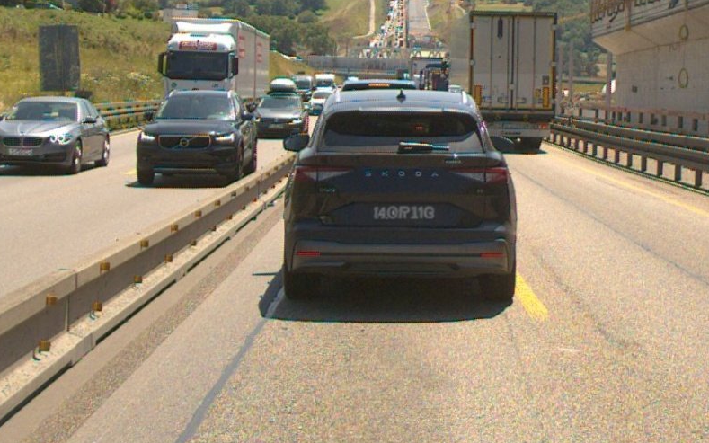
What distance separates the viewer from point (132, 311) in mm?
10250

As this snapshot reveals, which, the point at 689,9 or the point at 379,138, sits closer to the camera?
the point at 379,138

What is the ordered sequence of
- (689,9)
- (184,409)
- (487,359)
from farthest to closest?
(689,9), (487,359), (184,409)

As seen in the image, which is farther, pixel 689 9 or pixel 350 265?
pixel 689 9

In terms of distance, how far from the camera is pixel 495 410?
24.4 feet

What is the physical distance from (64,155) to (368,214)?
66.4ft

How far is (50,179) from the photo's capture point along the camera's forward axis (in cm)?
2764

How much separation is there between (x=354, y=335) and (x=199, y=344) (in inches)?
41.6

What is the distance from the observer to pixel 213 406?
7.50 meters

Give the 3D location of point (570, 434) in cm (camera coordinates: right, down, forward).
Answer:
(102, 95, 689)

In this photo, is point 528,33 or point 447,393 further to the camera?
point 528,33

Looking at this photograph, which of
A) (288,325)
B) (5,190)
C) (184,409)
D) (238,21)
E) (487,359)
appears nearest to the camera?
(184,409)

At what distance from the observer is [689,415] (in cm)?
722

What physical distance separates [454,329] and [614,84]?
53554mm

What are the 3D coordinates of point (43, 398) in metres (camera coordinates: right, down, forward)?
(-1.60, 0.86, 7.66)

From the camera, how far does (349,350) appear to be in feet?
29.8

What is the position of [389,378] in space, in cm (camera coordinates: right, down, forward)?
(20, 83, 821)

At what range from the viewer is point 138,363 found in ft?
28.4

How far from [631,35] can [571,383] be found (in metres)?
46.7

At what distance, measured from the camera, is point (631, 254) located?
15.0 meters

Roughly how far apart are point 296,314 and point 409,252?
0.98 metres

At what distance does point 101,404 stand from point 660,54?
4645 centimetres

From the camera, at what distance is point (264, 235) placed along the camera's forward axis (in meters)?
17.0
